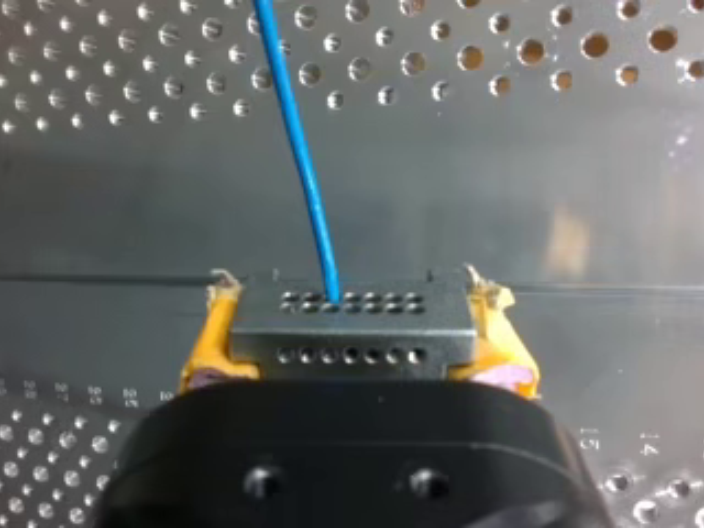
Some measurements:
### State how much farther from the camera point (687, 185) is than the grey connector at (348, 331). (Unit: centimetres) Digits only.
9.8

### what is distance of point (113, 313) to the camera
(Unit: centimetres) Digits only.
30.0

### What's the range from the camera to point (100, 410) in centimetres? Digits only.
31.3

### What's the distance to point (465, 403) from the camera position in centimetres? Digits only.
8.3

